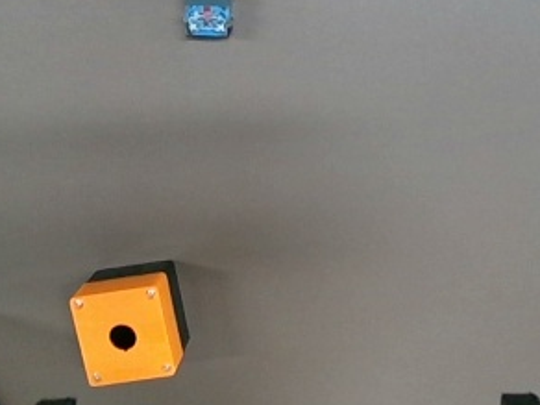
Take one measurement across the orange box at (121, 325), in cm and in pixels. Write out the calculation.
Actual size ≈ 8.7 cm
Opposite edges: (77, 335), (184, 313)
Size in the image = √((184 - 77)² + (335 - 313)²) = 109 px
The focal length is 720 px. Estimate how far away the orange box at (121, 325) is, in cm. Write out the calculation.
Depth = focal length · actual size / size in the image = 720 · 8.7 / 109 = 57.5 cm
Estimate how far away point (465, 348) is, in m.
0.648
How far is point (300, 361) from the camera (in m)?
0.650
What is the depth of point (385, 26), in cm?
59.1
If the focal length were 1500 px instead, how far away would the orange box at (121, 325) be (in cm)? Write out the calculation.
Depth = focal length · actual size / size in the image = 1500 · 8.7 / 109 = 119.7 cm
